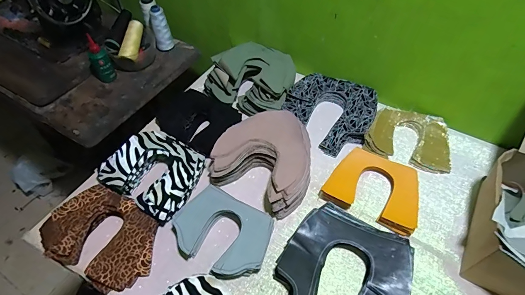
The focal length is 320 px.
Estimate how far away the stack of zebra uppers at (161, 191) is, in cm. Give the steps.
Edge pixels: (115, 150), (189, 199)
Physical size ~ 16.1 cm
Apparent size = sqrt((189 - 115)**2 + (199 - 150)**2) = 89 px
Distance = focal length * physical size / apparent size = 320 * 16.1 / 89 = 57.9 cm
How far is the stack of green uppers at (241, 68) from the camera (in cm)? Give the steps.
Edge pixels: (210, 57), (293, 85)
Physical size ~ 19.7 cm
Apparent size = sqrt((293 - 210)**2 + (85 - 57)**2) = 88 px
Distance = focal length * physical size / apparent size = 320 * 19.7 / 88 = 71.6 cm
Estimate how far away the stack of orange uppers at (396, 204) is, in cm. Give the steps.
Edge pixels: (324, 183), (417, 226)
Physical size ~ 18.6 cm
Apparent size = sqrt((417 - 324)**2 + (226 - 183)**2) = 102 px
Distance = focal length * physical size / apparent size = 320 * 18.6 / 102 = 58.4 cm
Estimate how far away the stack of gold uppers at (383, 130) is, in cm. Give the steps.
Edge pixels: (364, 134), (450, 152)
Physical size ~ 17.7 cm
Apparent size = sqrt((450 - 364)**2 + (152 - 134)**2) = 88 px
Distance = focal length * physical size / apparent size = 320 * 17.7 / 88 = 64.4 cm
